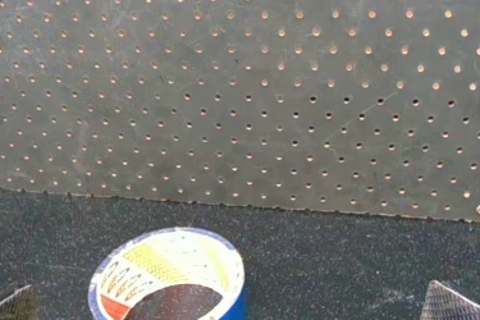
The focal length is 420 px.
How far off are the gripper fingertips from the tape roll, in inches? 8.6 inches
